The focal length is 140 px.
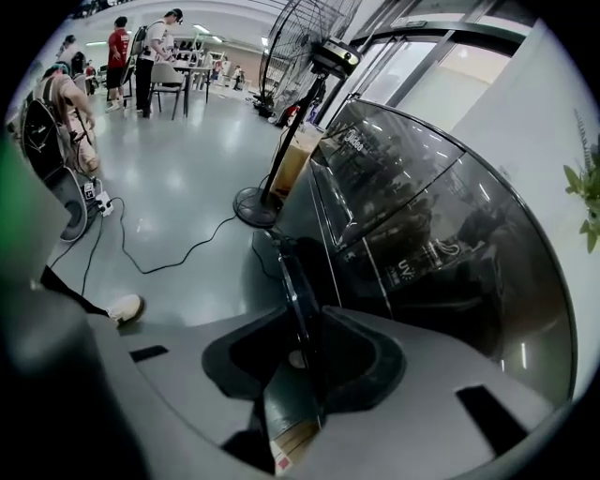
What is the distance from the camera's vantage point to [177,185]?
0.829 meters

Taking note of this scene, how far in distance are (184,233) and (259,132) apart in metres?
2.099

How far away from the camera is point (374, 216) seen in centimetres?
10.0

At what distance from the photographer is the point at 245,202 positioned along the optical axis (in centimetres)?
101.0

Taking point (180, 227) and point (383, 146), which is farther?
point (180, 227)

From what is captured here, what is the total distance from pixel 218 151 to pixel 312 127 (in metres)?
1.032

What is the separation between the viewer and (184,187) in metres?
0.852

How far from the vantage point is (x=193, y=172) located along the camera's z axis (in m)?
0.958

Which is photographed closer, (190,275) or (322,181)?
(322,181)

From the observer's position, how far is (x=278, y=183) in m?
1.160

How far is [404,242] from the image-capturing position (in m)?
0.075

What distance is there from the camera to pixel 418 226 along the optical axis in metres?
0.070

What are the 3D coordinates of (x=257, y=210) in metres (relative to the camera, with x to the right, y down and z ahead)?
(-0.348, -0.210, 1.025)

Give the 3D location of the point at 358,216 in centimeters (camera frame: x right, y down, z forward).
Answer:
(5.0, -2.0, 12.4)

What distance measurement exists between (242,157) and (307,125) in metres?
0.793

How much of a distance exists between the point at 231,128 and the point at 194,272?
211.3cm

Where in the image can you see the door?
(292, 280)

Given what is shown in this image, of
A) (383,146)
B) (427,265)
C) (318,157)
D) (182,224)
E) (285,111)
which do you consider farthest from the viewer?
(285,111)
